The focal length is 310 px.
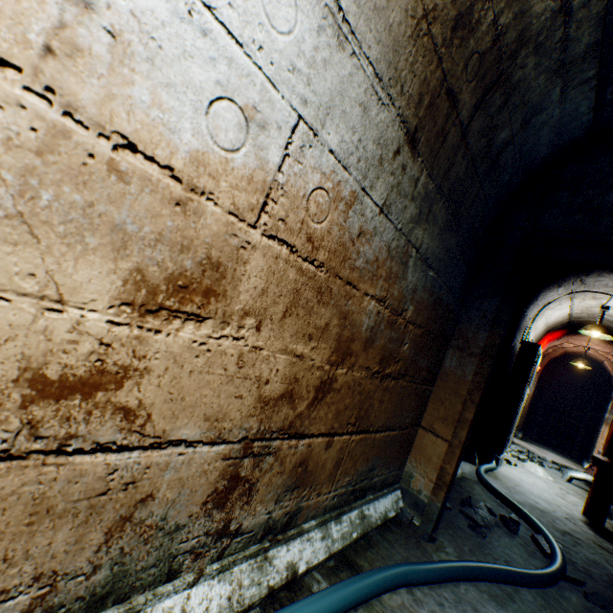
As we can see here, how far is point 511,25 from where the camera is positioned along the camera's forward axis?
55.1 inches

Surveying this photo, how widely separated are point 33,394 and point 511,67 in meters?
2.30

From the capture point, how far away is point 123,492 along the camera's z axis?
760 millimetres

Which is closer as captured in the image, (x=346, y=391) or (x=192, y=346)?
(x=192, y=346)

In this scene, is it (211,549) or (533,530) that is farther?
(533,530)

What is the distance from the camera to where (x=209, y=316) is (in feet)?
2.66

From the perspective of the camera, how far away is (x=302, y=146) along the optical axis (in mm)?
890

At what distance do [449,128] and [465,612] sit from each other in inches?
93.5

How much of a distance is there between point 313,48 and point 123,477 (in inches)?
48.0

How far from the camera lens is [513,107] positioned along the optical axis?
1742 mm

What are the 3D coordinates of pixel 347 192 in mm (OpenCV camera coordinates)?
(144, -400, 1081)

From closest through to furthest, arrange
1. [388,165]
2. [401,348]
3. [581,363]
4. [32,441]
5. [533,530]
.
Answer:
1. [32,441]
2. [388,165]
3. [401,348]
4. [533,530]
5. [581,363]

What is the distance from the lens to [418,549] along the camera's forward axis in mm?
1883

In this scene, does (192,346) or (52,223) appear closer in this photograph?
(52,223)

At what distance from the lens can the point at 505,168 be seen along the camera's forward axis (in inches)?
81.0

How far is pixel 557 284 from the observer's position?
4367mm

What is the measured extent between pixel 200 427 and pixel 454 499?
2.97 metres

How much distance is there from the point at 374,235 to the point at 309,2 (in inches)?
29.0

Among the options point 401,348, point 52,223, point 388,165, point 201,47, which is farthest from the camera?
point 401,348

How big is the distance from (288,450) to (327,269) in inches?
28.5

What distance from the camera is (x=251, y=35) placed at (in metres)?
0.71

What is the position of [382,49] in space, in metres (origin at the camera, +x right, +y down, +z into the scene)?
(0.26, -0.86, 1.03)

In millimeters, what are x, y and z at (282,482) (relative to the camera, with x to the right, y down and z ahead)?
(-98, 706, 1231)
